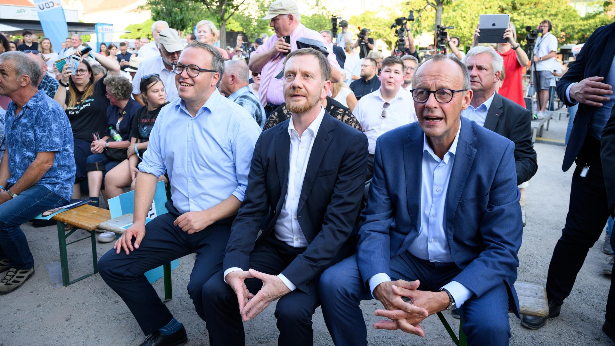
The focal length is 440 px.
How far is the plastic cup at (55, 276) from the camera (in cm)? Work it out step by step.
Opposite edges: (53, 262), (58, 287)
Real span ≈ 20.9 cm
Apparent span = √((58 − 53)² + (287 − 262)²) = 25 px
Depth = focal length × real span ÷ apparent span = 440 × 20.9 ÷ 25 = 367.8 cm
